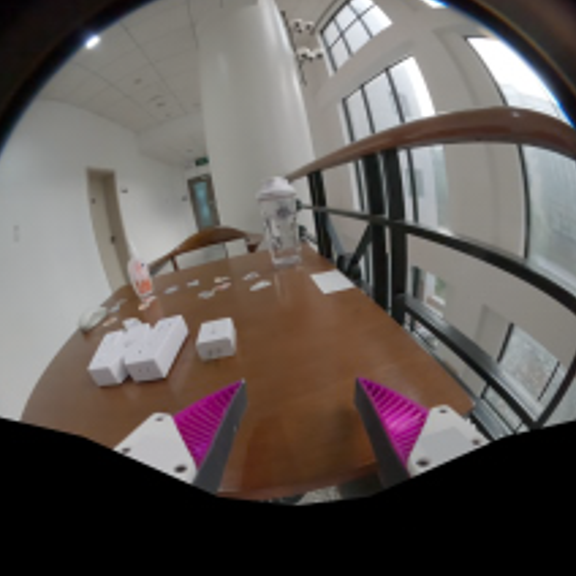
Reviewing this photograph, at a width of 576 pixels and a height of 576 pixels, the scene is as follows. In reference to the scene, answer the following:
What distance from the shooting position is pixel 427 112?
2.678m

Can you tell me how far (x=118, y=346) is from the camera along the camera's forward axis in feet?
0.884

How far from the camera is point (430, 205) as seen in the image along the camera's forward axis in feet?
11.686

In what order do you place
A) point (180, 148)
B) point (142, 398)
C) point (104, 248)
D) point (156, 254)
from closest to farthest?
1. point (142, 398)
2. point (104, 248)
3. point (156, 254)
4. point (180, 148)

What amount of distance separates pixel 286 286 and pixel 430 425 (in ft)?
1.272

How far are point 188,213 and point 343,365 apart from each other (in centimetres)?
795.0

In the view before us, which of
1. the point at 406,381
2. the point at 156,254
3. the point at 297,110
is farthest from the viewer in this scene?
the point at 156,254

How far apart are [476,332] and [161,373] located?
298.8 cm

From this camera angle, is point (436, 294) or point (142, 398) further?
point (436, 294)

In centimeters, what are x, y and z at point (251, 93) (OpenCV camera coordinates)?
(-27.3, -138.8, 124.6)

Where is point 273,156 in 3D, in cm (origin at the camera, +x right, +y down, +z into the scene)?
(-10.5, -88.5, 142.2)

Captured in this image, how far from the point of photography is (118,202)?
2.841 meters

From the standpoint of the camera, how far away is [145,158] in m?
3.948

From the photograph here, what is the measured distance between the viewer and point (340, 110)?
5194 mm

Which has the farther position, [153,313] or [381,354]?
[153,313]

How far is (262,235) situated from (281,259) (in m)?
0.607

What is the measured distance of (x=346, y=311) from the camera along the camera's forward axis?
0.331m

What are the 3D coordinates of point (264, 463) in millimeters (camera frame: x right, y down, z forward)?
(-18, 132, 142)

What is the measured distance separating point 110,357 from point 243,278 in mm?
346

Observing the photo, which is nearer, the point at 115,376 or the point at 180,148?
the point at 115,376

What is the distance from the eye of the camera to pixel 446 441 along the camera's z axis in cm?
6.1

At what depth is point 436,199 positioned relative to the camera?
335.1cm

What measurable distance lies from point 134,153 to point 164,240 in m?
2.181
